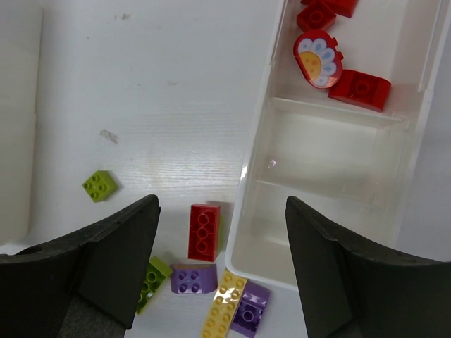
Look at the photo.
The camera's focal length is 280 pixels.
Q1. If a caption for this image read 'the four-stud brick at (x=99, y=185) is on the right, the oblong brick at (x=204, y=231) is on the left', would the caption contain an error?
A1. Yes.

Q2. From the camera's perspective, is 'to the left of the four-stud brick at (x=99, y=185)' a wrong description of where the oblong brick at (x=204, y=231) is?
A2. Yes.

